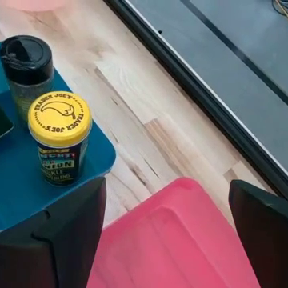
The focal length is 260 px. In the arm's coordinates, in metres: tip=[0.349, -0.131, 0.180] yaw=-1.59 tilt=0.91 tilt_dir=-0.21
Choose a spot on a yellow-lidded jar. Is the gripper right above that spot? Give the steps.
Yellow-lidded jar: at (58, 136)
Where the gripper would land: (113, 254)
Error right in the picture ≈ -0.060 m
Error up in the picture ≈ 0.067 m
Picture right, in the arm's axes = (cos(yaw), sin(yaw)) = (cos(-1.59), sin(-1.59)) = (-0.019, -1.000)
Picture up, in the arm's axes = (-sin(yaw), cos(yaw)) = (1.000, -0.019)
Move = error right × picture right + error up × picture up = -0.060 × (-0.019, -1.000) + 0.067 × (1.000, -0.019) = (0.068, 0.059) m
Target = tip + move = (0.349, -0.131) + (0.068, 0.059) = (0.417, -0.072) m
Distance to move = √(0.068² + 0.059²) = 0.090 m
Lined up (within 0.02 m)? 0.090 ≥ 0.02, so no
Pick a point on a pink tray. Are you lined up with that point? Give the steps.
Pink tray: at (169, 240)
Where the gripper would land: (113, 254)
Error right in the picture ≈ 0.062 m
Error up in the picture ≈ 0.017 m
Picture right, in the arm's axes = (cos(yaw), sin(yaw)) = (cos(-1.59), sin(-1.59)) = (-0.019, -1.000)
Picture up, in the arm's axes = (-sin(yaw), cos(yaw)) = (1.000, -0.019)
Move = error right × picture right + error up × picture up = 0.062 × (-0.019, -1.000) + 0.017 × (1.000, -0.019) = (0.016, -0.062) m
Target = tip + move = (0.349, -0.131) + (0.016, -0.062) = (0.365, -0.193) m
Distance to move = √(0.016² + (-0.062)²) = 0.064 m
Lined up (within 0.02 m)? 0.064 ≥ 0.02, so no
